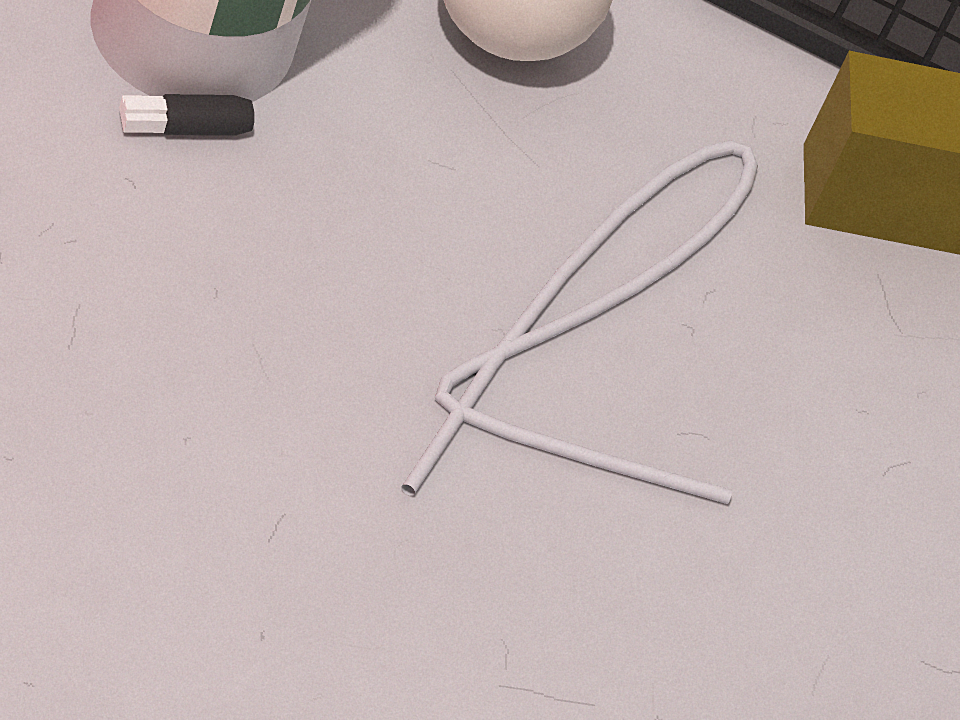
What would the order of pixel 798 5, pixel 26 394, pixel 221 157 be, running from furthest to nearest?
pixel 798 5 → pixel 221 157 → pixel 26 394

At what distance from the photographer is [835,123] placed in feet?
4.492

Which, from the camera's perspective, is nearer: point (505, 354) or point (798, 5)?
point (505, 354)

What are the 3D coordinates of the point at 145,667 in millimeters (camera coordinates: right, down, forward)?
(-107, 99, 1196)

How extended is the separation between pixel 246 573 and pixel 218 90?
0.660 feet

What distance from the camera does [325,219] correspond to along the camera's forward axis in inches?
52.31

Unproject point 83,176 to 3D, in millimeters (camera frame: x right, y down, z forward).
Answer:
(-140, -65, 1313)

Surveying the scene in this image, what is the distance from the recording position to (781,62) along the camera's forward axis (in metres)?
1.434

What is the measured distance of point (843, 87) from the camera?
136.7 centimetres

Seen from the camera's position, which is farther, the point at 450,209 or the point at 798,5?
the point at 798,5

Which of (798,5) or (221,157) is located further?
(798,5)

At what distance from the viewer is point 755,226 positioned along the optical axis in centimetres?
137.9

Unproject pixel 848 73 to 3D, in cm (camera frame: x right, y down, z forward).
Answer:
(13.5, -10.5, 136.4)

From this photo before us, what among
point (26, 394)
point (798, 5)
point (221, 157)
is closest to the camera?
point (26, 394)

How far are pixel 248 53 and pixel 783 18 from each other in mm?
226

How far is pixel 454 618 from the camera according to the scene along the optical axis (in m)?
1.238

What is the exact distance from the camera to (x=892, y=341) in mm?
1361

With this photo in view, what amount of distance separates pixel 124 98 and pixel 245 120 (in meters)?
0.044

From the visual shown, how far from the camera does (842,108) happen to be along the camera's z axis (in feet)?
4.472

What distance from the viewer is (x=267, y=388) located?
1.276m

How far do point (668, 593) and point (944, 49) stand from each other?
0.286 metres

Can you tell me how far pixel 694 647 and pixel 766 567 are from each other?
46mm

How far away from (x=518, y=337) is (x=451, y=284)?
3.3cm
